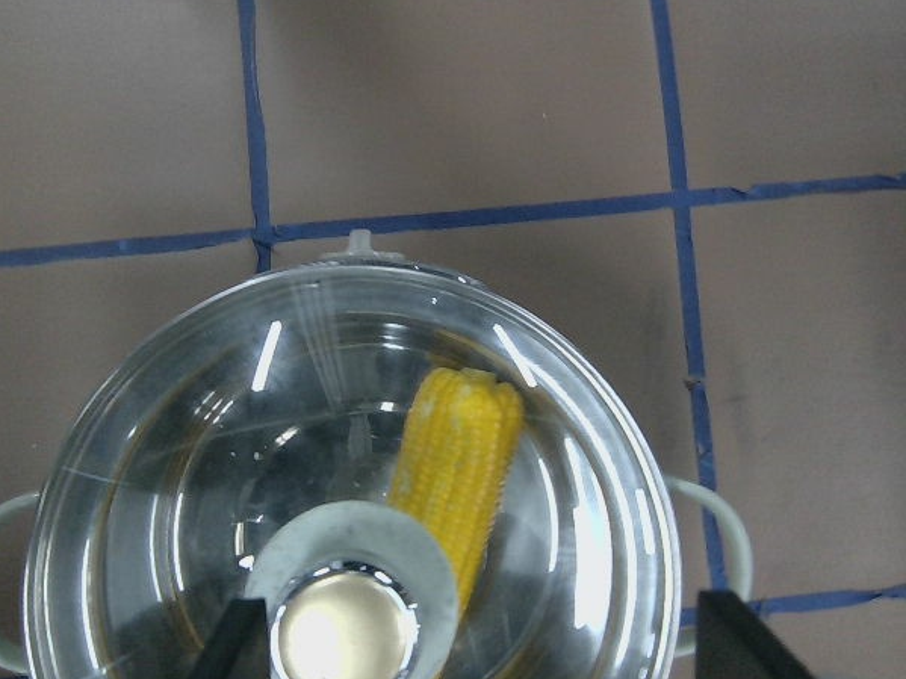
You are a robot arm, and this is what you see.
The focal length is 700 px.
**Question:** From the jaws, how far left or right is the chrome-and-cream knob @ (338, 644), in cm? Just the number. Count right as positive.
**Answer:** -3.7

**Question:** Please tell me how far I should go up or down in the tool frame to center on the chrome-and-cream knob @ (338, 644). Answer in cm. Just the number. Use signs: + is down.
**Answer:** 3.0

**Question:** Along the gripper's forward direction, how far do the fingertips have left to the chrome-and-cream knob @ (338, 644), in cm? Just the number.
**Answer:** 3.9

